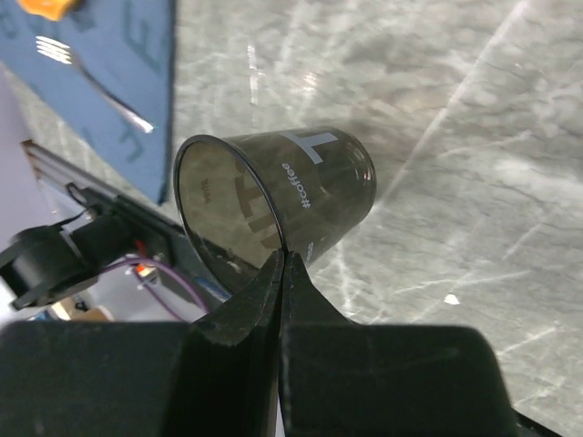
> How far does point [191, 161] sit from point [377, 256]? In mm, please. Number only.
150
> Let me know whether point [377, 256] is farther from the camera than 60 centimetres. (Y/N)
N.
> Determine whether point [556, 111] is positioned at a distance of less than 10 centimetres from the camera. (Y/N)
N.
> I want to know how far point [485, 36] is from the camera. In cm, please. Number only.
16.3
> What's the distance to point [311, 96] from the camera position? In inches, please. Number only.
9.2
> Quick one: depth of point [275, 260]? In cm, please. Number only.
12.9
